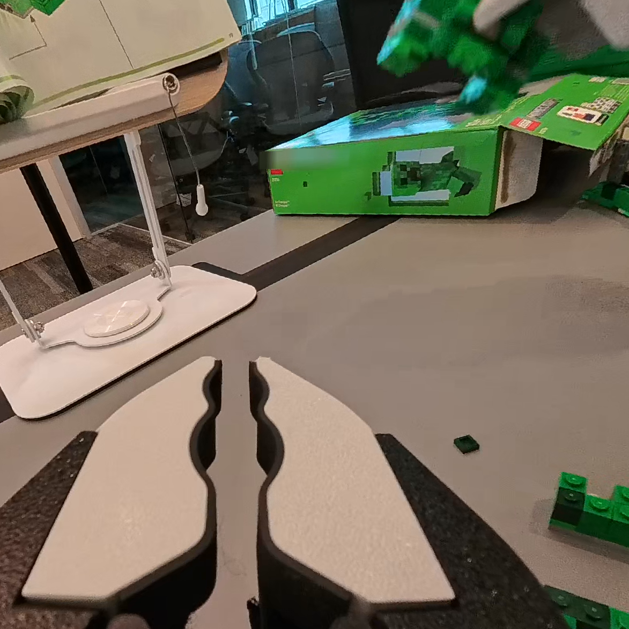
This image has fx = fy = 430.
the green assembly at pixel (x=445, y=23) distance from lens = 23.9 cm
point (x=483, y=419) z distance from camera = 23.0 cm
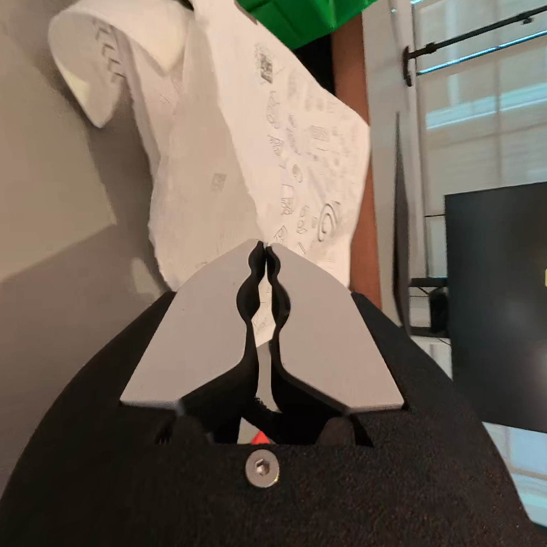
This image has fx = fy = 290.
the white paper bag at pixel (x=256, y=152) distance from lens = 14.2 cm
point (x=462, y=360) z distance from camera = 222.8 cm
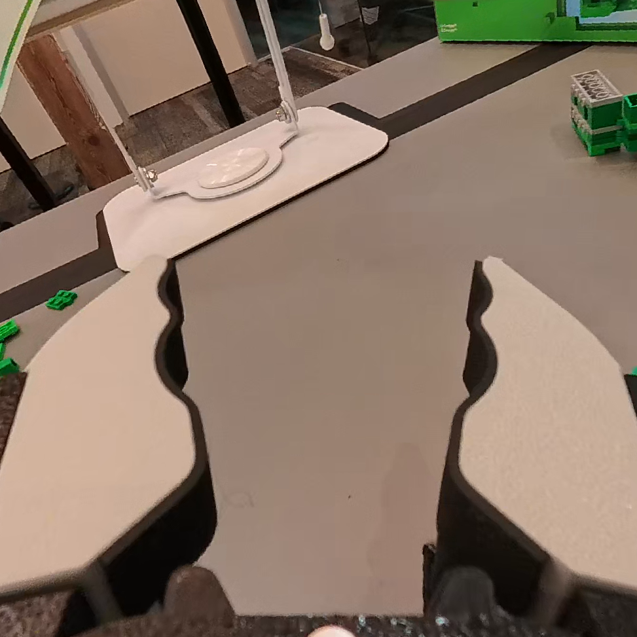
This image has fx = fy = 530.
point (x=548, y=433) distance from lens = 7.9 cm
point (x=336, y=495) z distance from camera = 19.3 cm
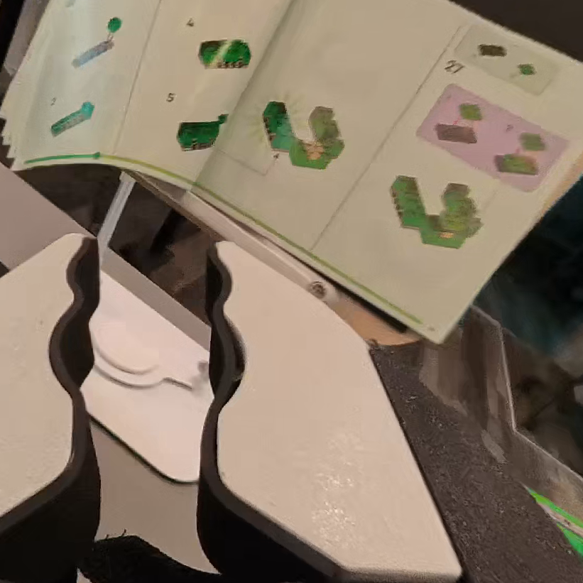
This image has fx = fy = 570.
point (x=245, y=542) distance from lens = 7.0 cm
the open instruction booklet at pixel (x=314, y=123) z distance from camera = 37.9 cm
